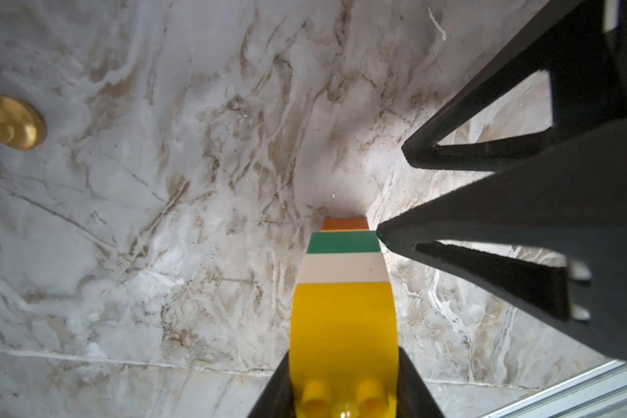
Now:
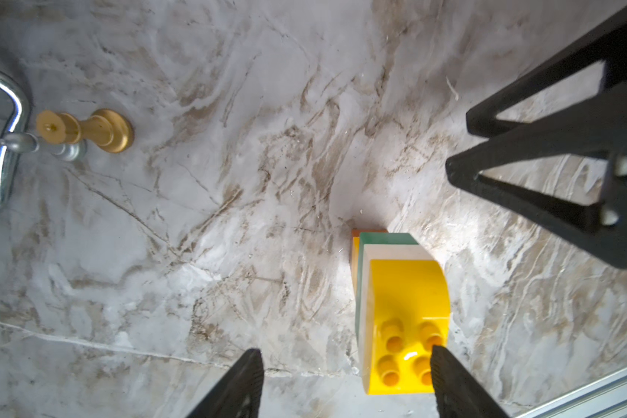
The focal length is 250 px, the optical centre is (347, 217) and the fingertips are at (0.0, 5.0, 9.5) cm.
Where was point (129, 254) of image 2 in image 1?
[77, 264]
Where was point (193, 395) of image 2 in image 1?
[180, 397]
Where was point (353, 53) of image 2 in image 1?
out of view
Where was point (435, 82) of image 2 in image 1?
[414, 18]
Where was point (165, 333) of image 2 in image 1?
[138, 341]
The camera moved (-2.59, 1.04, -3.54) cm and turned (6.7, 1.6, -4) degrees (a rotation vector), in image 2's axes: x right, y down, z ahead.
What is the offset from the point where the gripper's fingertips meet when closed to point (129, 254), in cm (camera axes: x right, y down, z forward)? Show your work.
Same point in image 1: (77, 264)
Lens distortion: small
Without the rotation = (77, 264) rotated by (-6.7, -1.6, 4) degrees = (50, 277)
Parallax in x = 50 − 129 = -79 px
Pixels from centre = 50 − 347 = -297 px
Depth = (focal length × move right − pixels from centre × move ahead) ÷ parallax = (250 × (-2.59) − (-297) × (-3.54)) ÷ (-79) = (-647.5 − 1051.38) ÷ (-79) = -1698.88 ÷ (-79) = 21.5 cm
Right of the camera ≈ -18.7 cm
Down from the camera ≈ 2.9 cm
From the fingertips = (right, down, depth) − fingertips = (-18.7, 2.9, 21.5) − (0.0, 5.0, 9.5) = (-18.7, -2.1, 12.0) cm
Between the fingers? no
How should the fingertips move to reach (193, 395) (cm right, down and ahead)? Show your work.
Same point in image 1: (180, 397)
Lens distortion: small
Without the rotation = (180, 397) rotated by (-6.7, -1.6, 4) degrees = (138, 436)
Parallax in x = 138 − 193 = -55 px
Pixels from centre = 138 − 347 = -209 px
Depth = (focal length × move right − pixels from centre × move ahead) ÷ parallax = (250 × (-2.59) − (-209) × (-3.54)) ÷ (-55) = (-647.5 − 739.86) ÷ (-55) = -1387.36 ÷ (-55) = 25.2 cm
Right of the camera ≈ -15.4 cm
Down from the camera ≈ 16.7 cm
From the fingertips = (right, down, depth) − fingertips = (-15.4, 16.7, 25.2) − (0.0, 5.0, 9.5) = (-15.4, 11.7, 15.7) cm
Between the fingers? no
